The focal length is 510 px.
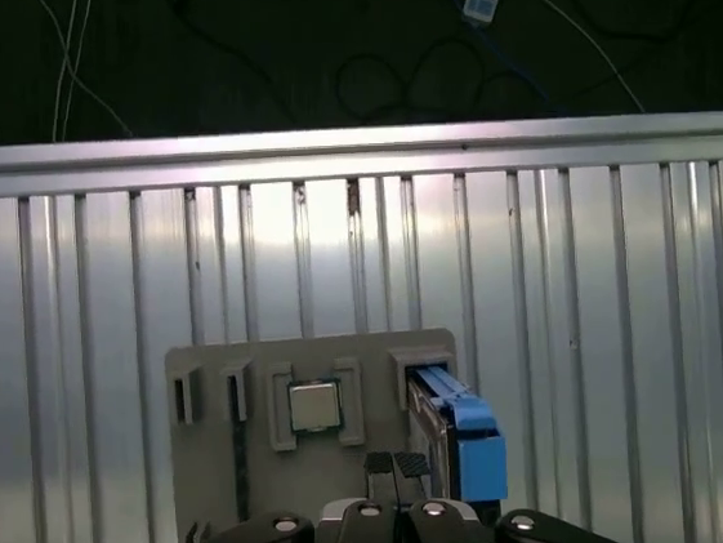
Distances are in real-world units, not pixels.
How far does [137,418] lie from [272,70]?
1.02m

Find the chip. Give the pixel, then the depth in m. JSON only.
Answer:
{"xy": [313, 406], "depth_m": 0.351}

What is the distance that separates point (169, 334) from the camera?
37.0 centimetres

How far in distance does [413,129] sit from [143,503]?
335 millimetres

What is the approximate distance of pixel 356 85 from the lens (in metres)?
1.21

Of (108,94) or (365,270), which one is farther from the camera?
(108,94)

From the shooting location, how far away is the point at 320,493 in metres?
0.36

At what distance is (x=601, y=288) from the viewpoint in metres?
0.38

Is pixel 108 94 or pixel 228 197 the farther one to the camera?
pixel 108 94

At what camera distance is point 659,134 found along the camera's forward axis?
15.28 inches

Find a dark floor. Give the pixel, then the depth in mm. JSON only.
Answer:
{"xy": [272, 39], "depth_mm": 1206}

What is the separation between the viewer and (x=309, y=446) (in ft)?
1.19

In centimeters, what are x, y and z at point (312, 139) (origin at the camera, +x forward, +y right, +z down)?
(37.7, -3.6, -9.7)

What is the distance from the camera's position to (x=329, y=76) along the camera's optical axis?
120.9 centimetres

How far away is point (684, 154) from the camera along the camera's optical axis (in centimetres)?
38.8

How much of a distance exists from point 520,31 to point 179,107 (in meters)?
0.84

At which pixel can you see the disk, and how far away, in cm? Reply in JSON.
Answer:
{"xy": [462, 430], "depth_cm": 21.9}

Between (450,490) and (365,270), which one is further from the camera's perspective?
(365,270)

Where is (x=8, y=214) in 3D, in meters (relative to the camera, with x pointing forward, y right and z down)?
(0.367, -0.256, -0.041)

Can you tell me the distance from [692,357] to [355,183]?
28.8 centimetres
